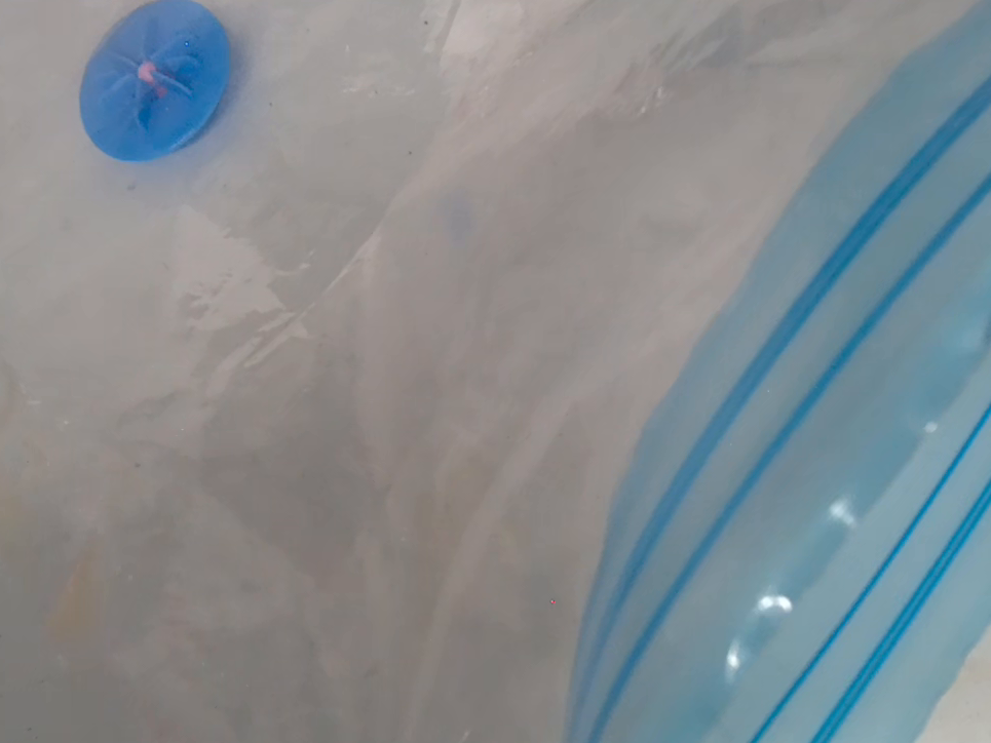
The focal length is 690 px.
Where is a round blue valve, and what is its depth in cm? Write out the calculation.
Position in the image: (156, 75)
Edge pixels: (103, 151), (208, 11)
Span in the image = √((208 − 103)² + (151 − 11)²) = 175 px
Physical span ≈ 5.6 cm
Distance from the camera = focal length × physical span ÷ span in the image = 690 × 5.6 ÷ 175 = 22.1 cm
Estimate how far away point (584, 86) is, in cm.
19.9
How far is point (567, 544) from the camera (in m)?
0.178
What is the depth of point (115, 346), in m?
0.215
